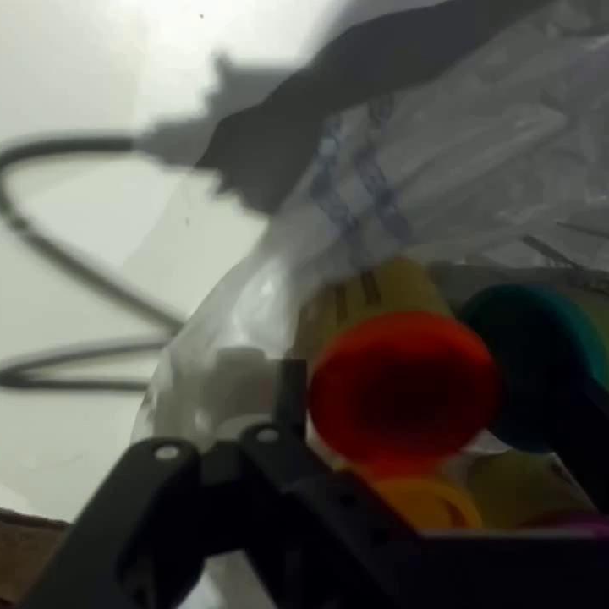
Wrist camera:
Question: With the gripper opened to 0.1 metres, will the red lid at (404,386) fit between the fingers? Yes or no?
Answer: Yes.

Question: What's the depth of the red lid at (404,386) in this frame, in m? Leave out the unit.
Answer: 0.153

